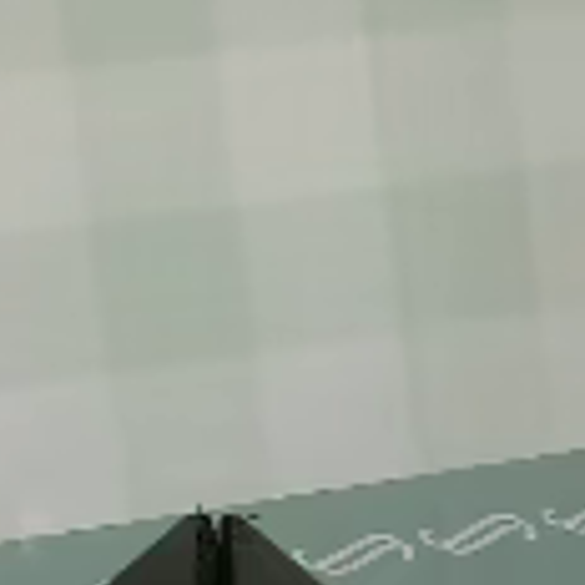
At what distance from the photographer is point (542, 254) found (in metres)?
0.330

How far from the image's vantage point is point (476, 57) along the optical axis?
0.327m

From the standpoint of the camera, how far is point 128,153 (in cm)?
31.1

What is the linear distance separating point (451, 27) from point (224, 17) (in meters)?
0.060

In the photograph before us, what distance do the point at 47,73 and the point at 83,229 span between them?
4.0 cm

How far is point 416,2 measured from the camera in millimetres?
324

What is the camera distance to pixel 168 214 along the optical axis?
1.027ft

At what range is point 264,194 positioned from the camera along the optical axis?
0.317 m

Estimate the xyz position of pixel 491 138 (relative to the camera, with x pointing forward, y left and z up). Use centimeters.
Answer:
(32.7, -5.3, 4.1)

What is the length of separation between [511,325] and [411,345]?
0.093 ft

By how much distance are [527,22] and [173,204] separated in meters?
0.106

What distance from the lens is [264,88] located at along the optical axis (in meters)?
0.317

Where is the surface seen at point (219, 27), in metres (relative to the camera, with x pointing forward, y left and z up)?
(0.315, 0.019, 0.068)

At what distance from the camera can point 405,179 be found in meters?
0.324

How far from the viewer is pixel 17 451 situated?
1.005 feet

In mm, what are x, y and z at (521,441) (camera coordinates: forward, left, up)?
(329, -62, -40)
